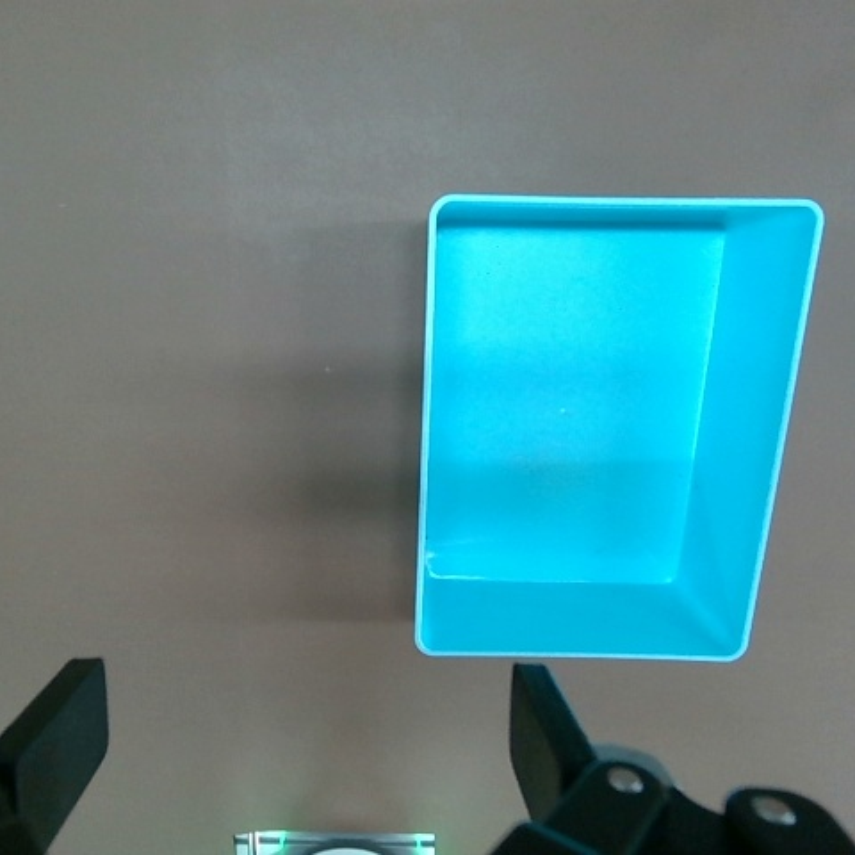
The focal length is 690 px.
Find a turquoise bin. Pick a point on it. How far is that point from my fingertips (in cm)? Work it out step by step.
Where the fingertips would meet: at (315, 681), depth ≈ 16.4 cm
Turquoise bin: at (615, 339), depth ≈ 53.7 cm
Forward = object depth - fingertip depth = 53.7 - 16.4 = 37.3 cm
Right of the fingertips ≈ 21.0 cm
Down from the fingertips ≈ -13.1 cm
Total distance = sqrt(forward^2 + right^2 + down^2) = sqrt(37.3^2 + 21.0^2 + (-13.1)^2) = 44.8 cm
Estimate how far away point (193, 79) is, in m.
0.500
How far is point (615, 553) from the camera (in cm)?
58.2
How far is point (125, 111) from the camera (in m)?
0.507
